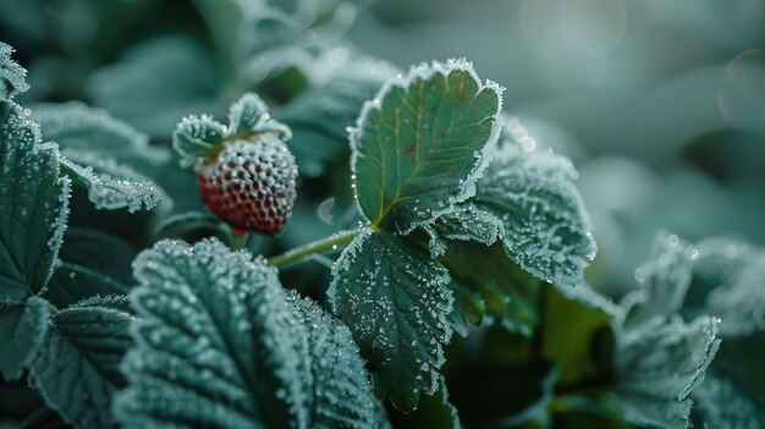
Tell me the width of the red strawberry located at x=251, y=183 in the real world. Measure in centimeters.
2.4
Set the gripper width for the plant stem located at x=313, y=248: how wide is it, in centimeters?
0.2
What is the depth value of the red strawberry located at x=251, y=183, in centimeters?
28.0
